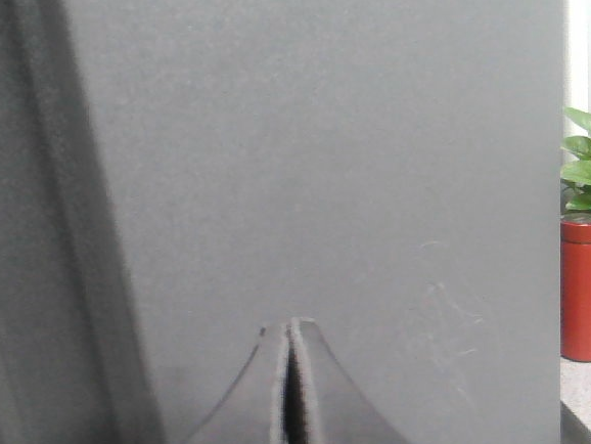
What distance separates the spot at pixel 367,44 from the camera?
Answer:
Estimated at 21.2 cm.
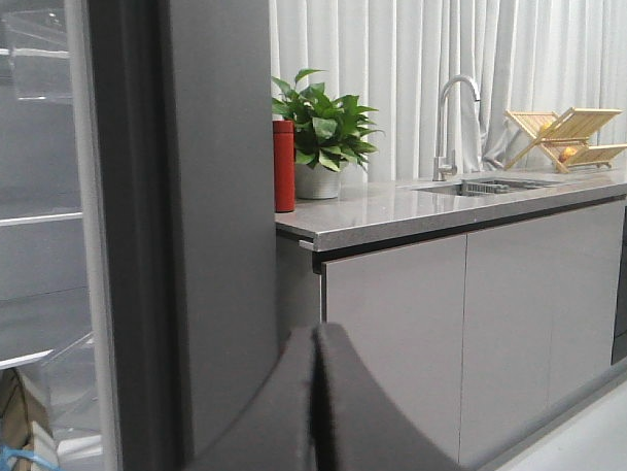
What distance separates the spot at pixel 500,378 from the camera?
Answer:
Estimated at 158.9 cm.
